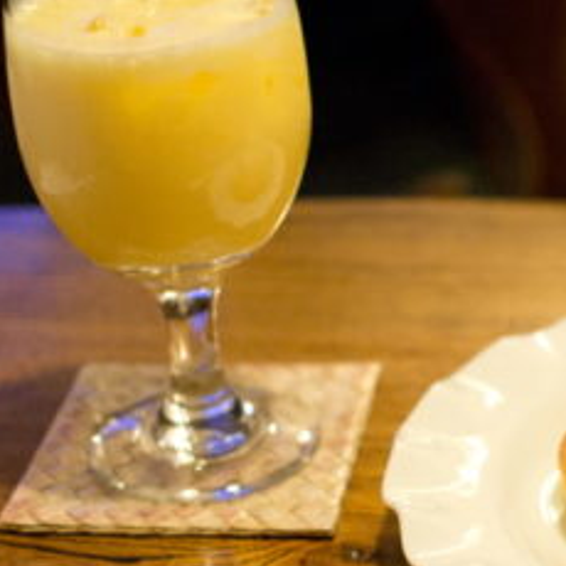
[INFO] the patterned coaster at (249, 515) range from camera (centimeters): 65.2
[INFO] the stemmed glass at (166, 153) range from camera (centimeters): 63.5
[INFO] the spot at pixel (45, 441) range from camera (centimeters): 69.5
